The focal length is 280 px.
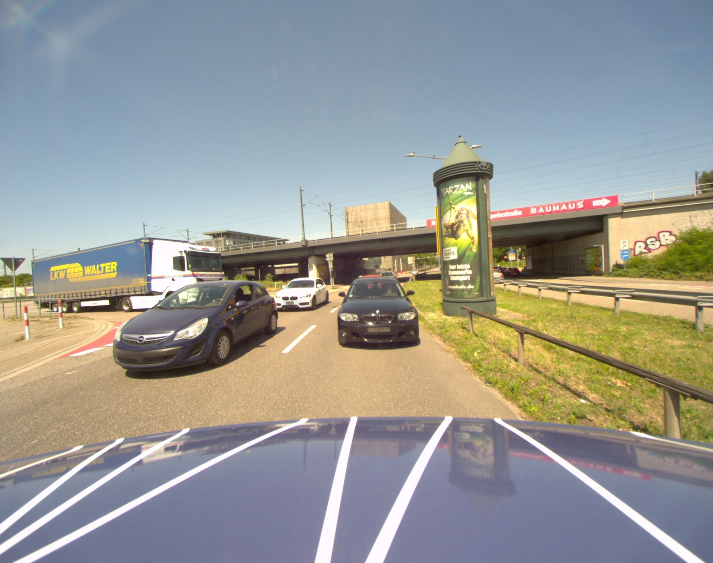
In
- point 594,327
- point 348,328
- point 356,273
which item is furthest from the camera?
point 356,273

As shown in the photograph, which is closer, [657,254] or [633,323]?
[633,323]

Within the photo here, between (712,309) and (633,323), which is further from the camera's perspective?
(633,323)

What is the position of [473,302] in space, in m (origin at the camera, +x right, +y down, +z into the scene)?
(3.28, 0.59, 7.88)

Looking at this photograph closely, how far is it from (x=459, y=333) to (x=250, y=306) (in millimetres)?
5010

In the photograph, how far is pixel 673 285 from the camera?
64.0 ft

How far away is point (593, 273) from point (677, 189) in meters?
9.67

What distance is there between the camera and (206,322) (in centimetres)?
482

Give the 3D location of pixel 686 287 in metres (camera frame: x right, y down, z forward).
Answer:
(21.17, 0.34, 18.17)

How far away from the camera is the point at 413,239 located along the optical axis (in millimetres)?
37601

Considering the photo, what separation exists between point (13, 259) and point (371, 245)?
33.0 metres

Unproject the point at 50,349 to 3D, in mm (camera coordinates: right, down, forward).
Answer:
(-8261, 1828, 7506)

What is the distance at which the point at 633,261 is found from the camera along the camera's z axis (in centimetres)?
2604

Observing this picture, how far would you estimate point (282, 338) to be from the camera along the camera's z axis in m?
7.48

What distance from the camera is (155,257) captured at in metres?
15.2

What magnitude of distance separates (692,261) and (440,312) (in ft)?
81.6

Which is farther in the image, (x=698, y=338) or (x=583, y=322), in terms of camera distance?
(x=583, y=322)

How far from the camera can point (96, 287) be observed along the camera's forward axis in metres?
17.3

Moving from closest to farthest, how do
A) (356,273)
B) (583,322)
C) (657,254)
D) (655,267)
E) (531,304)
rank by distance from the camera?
(583,322), (531,304), (655,267), (657,254), (356,273)

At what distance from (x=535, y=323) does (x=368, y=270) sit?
2670 inches

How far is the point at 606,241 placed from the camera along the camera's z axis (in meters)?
27.9

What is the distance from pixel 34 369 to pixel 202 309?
10.4 feet

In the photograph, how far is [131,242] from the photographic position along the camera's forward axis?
15.7 m
